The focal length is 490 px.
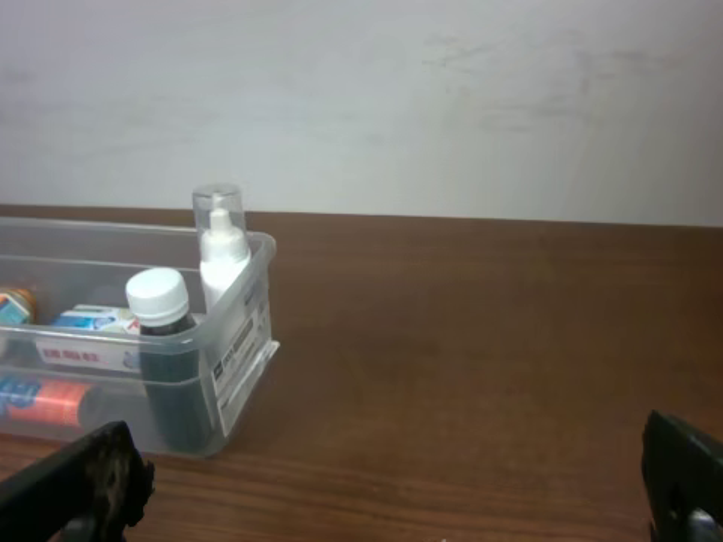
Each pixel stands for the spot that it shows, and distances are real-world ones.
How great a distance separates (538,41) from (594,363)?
0.35 meters

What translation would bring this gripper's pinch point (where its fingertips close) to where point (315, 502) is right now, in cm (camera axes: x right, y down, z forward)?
(-2.7, 9.6, 18.0)

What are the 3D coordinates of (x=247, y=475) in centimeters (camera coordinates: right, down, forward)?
(-6.8, 12.2, 29.2)

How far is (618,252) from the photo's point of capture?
0.53m

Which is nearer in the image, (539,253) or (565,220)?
(539,253)

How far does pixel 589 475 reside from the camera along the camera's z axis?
284 mm

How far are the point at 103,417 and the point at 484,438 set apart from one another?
9.36 inches

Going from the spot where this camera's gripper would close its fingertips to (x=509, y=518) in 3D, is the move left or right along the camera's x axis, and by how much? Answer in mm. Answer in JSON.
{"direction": "right", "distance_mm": 79}

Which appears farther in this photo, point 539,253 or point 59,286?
point 539,253

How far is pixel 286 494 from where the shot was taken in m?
0.28

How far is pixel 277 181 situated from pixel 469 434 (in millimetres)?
435

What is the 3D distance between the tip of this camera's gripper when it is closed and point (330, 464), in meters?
0.22

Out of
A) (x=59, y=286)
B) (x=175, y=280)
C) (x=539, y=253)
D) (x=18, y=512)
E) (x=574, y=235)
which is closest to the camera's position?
(x=18, y=512)

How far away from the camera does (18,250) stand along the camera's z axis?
0.40m

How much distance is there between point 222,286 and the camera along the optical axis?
315 mm

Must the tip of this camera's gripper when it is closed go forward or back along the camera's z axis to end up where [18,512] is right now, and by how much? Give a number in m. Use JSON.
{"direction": "back", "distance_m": 0.030}

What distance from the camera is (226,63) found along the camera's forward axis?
57.9cm

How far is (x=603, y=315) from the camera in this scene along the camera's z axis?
0.42 m

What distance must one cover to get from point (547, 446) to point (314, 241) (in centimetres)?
34.6

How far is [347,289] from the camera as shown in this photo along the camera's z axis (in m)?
0.47

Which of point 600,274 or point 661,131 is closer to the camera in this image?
point 600,274

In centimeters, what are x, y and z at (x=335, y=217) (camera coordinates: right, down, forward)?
(-3.4, -6.9, 63.1)

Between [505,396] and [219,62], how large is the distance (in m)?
0.49

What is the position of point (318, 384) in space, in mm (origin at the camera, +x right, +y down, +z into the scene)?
(-31, 83, 357)

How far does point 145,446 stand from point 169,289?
112 millimetres

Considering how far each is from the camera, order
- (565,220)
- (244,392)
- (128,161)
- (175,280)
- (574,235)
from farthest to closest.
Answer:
(128,161) > (565,220) > (574,235) > (244,392) > (175,280)

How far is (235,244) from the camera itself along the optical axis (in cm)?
32.2
